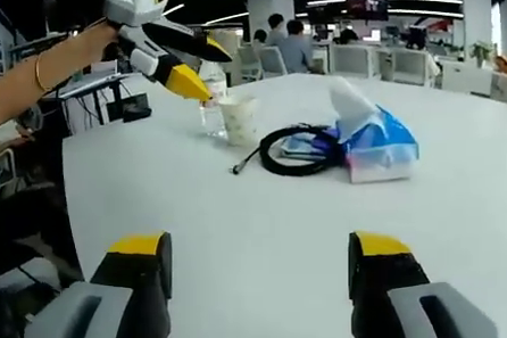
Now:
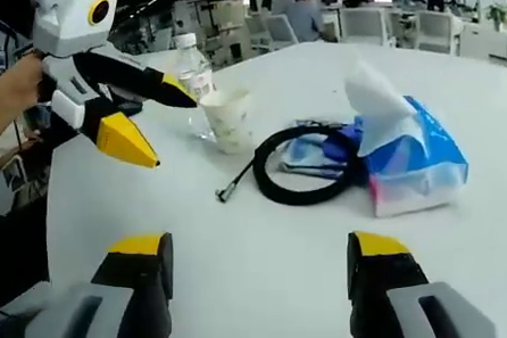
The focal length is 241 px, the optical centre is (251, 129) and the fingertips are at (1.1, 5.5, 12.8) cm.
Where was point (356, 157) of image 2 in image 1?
[337, 145]
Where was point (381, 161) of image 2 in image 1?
[353, 141]
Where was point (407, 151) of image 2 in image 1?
[372, 134]
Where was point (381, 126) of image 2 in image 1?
[354, 122]
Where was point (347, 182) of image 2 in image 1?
[330, 163]
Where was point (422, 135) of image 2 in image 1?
[383, 124]
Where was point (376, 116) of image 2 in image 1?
[352, 117]
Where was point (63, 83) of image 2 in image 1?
[139, 44]
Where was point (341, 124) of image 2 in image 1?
[326, 126]
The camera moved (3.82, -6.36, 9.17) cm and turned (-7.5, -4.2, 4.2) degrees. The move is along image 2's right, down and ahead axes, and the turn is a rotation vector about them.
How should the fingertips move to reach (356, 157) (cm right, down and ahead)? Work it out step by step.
Same point in image 1: (337, 145)
Lens distortion: small
Without the rotation = (337, 145) rotated by (7.5, 4.2, -4.2) degrees = (357, 106)
Parallax in y = 106 - 157 = -51 px
Pixels from centre = 106 - 129 = -23 px
Depth = (focal length * move down - pixels from centre * move ahead) / parallax = (241 * (-6.36) - (-23) * 9.17) / (-51) = (-1532.76 - (-210.91)) / (-51) = -1321.85 / (-51) = 25.9 cm
Right of the camera ≈ 12.0 cm
Down from the camera ≈ 3.2 cm
Offset = (right, down, depth) - fingertips = (12.0, 3.2, 25.9) - (1.1, 5.5, 12.8) = (10.9, -2.3, 13.1) cm
Between the fingers? no
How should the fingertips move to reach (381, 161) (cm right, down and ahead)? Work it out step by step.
Same point in image 1: (353, 141)
Lens distortion: noticeable, but triangulation still works here
Without the rotation = (353, 141) rotated by (7.5, 4.2, -4.2) degrees = (374, 101)
Parallax in y = 101 - 161 = -60 px
Pixels from centre = 101 - 129 = -28 px
Depth = (focal length * move down - pixels from centre * move ahead) / parallax = (241 * (-6.36) - (-28) * 9.17) / (-60) = (-1532.76 - (-256.76)) / (-60) = -1276 / (-60) = 21.3 cm
Right of the camera ≈ 12.8 cm
Down from the camera ≈ 3.1 cm
Offset = (right, down, depth) - fingertips = (12.8, 3.1, 21.3) - (1.1, 5.5, 12.8) = (11.7, -2.4, 8.5) cm
Between the fingers? no
